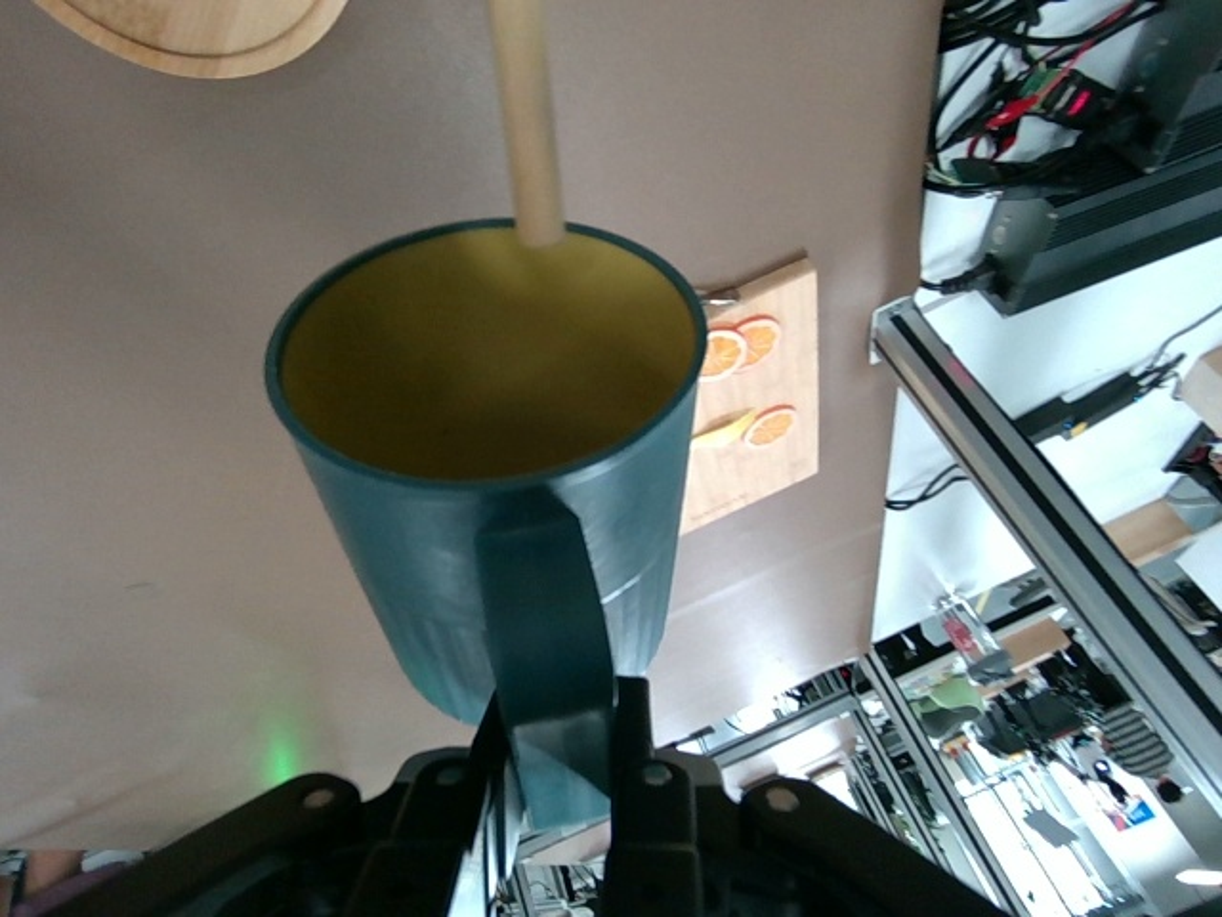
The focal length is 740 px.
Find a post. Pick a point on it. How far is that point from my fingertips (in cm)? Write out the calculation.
Where the fingertips would meet: pixel (570, 746), depth: about 16.4 cm
Post: pixel (526, 115), depth: about 38.0 cm
Ahead = object depth - fingertip depth = 38.0 - 16.4 = 21.6 cm
Right of the fingertips: about -3.7 cm
Down from the fingertips: about -24.3 cm
Distance = sqrt(ahead^2 + right^2 + down^2) = sqrt(21.6^2 + (-3.7)^2 + (-24.3)^2) = 32.7 cm
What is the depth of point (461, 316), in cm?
18.5
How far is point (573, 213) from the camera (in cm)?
45.6
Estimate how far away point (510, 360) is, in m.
0.195
